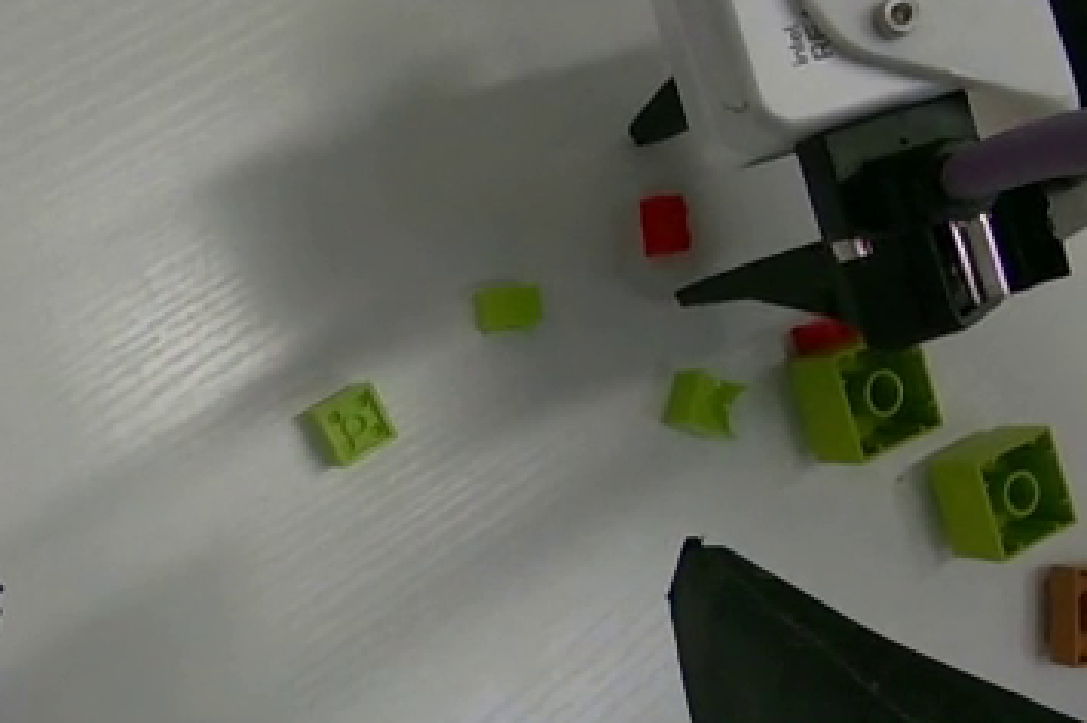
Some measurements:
How far should the jaws open to grab the green brick at (999,485)?
1: 4 cm 2: 8 cm
1
If you measured straight from the tiny red plastic lego brick at (665,215) to the small square yellow-green lego brick at (353,424) with a ruler, what would you get?
1: 11 cm 2: 6 cm
1
Which is nearer to the camera, would you say: the green brick at (999,485) or the small square yellow-green lego brick at (353,424)?
1: the small square yellow-green lego brick 2: the green brick
1
